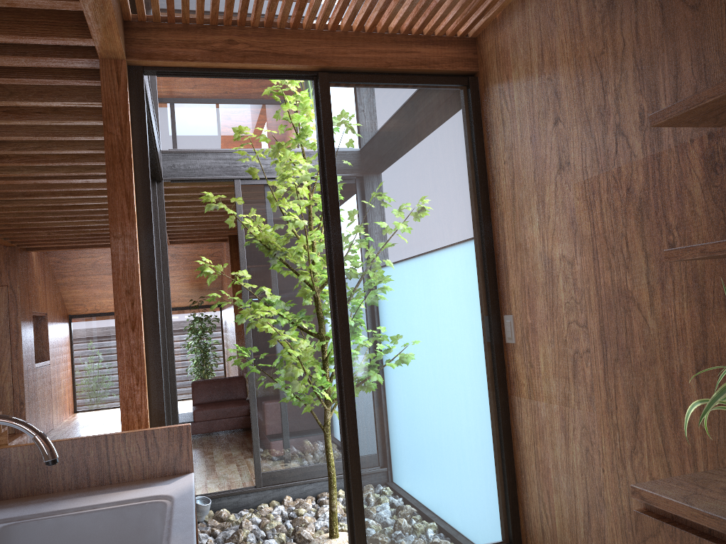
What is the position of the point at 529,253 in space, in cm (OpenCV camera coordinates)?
(70, -8, 263)

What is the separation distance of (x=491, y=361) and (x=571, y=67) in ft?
4.33

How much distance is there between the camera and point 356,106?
111 inches

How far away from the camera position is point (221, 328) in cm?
1075

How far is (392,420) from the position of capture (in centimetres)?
275

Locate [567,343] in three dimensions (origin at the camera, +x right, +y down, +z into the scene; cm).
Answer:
(78, 28, 240)

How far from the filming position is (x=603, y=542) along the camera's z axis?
226cm

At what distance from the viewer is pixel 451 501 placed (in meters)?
2.79

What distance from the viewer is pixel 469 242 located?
2918 millimetres

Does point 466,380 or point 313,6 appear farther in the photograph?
point 466,380

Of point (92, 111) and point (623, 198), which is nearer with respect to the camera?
point (623, 198)

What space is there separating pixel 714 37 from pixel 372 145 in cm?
147

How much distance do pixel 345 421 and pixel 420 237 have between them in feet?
2.88

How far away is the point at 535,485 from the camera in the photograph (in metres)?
2.70

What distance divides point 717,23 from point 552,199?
896 millimetres

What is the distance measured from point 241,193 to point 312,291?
51.8 inches

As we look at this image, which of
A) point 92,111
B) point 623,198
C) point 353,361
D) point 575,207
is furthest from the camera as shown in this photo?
point 92,111

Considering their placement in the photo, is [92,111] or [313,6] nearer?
[313,6]

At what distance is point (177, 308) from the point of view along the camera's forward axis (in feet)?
34.8

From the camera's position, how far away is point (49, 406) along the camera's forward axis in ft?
27.5

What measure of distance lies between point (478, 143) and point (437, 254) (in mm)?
568

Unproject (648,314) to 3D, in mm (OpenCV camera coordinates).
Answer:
(898, 134, 1965)

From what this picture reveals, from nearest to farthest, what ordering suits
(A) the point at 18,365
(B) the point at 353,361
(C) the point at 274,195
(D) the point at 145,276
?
(D) the point at 145,276, (B) the point at 353,361, (C) the point at 274,195, (A) the point at 18,365
